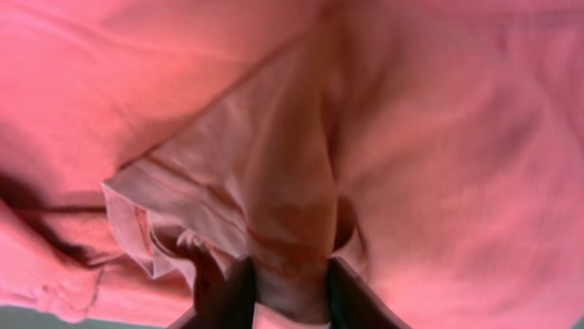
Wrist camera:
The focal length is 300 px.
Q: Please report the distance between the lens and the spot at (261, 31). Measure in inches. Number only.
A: 4.0
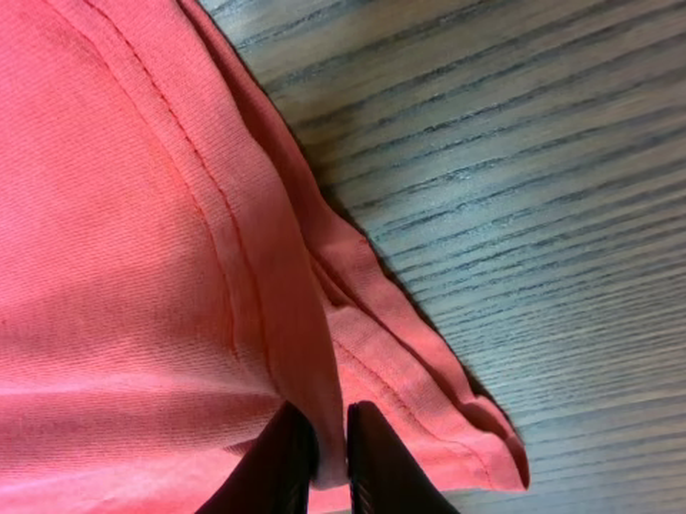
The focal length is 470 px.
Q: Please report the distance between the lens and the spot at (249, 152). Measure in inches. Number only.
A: 3.8
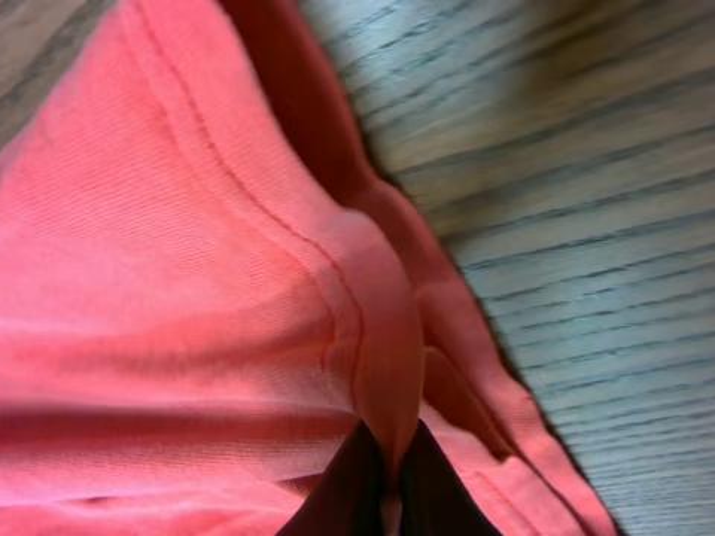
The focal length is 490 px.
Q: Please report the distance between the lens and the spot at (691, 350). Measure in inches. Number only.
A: 4.2
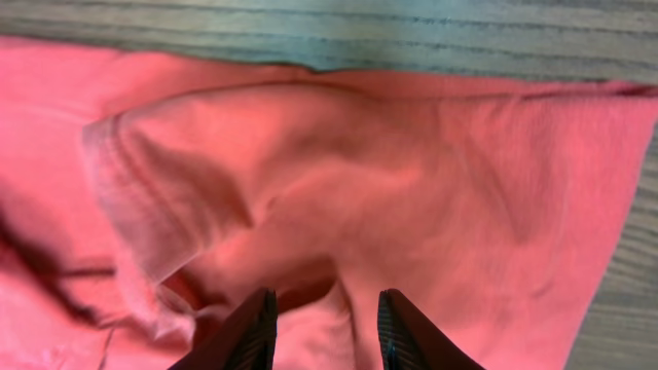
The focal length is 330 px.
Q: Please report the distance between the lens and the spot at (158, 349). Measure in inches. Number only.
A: 7.6
